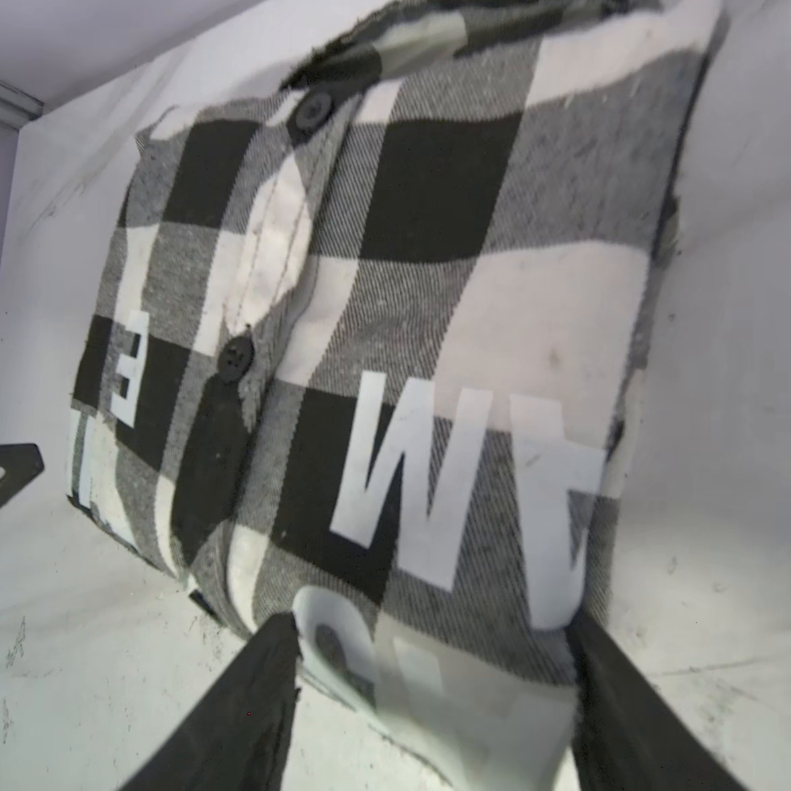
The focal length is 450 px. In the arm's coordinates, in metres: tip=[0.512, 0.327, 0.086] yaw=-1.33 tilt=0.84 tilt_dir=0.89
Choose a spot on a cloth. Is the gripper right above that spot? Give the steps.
Cloth: at (357, 392)
Spot straight below the gripper: (525, 573)
Gap right in the picture ~ -0.029 m
Gap up in the picture ~ 0.050 m
Picture right, in the arm's axes = (cos(yaw), sin(yaw)) = (cos(-1.33), sin(-1.33)) = (0.238, -0.971)
Picture up, in the arm's axes = (-sin(yaw), cos(yaw)) = (0.971, 0.238)
Move = gap right * picture right + gap up * picture up = -0.029 * (0.238, -0.971) + 0.050 * (0.971, 0.238) = (0.042, 0.040) m
Target = tip + move = (0.512, 0.327) + (0.042, 0.040) = (0.554, 0.367) m
Distance to move = sqrt(0.042**2 + 0.040**2) = 0.058 m
Lined up (within 0.02 m)? 0.058 >= 0.02, so no
